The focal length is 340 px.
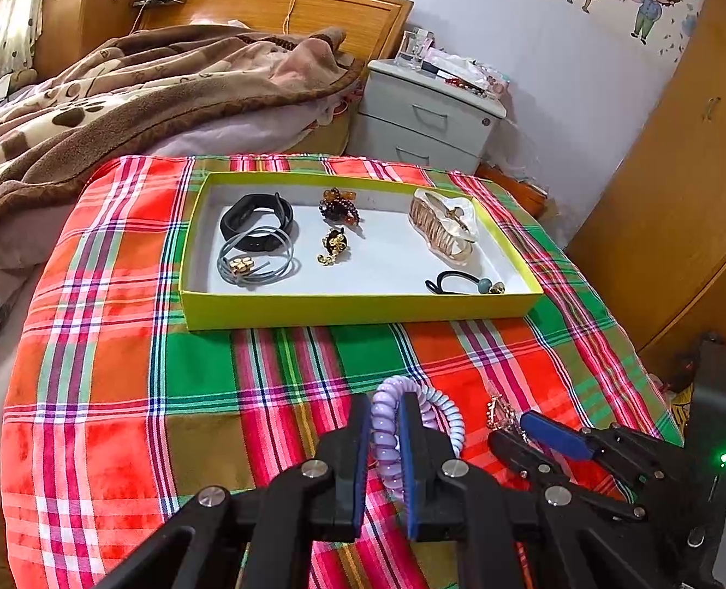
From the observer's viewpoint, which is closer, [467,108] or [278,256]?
[278,256]

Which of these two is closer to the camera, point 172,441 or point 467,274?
point 172,441

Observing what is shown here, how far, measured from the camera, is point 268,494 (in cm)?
6.4

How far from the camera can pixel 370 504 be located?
5.83 inches

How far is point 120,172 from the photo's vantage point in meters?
0.274

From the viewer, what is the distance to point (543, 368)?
244 mm

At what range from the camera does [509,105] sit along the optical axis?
1095mm

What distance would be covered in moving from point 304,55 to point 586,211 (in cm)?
128.3

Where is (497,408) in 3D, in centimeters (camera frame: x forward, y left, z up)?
(20.9, -9.3, -7.8)

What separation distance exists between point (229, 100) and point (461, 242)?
49.8 cm

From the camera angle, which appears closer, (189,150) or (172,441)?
(172,441)

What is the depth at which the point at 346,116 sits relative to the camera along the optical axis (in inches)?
34.98

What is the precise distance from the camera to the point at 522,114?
1098mm

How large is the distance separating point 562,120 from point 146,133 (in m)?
1.383

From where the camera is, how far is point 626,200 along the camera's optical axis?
3.089ft

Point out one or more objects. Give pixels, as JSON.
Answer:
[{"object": "purple coil hair tie", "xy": [382, 427]}]

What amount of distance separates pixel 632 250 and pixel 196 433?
1218 mm

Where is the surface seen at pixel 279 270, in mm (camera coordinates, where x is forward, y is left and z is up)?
(235, 60, 18)
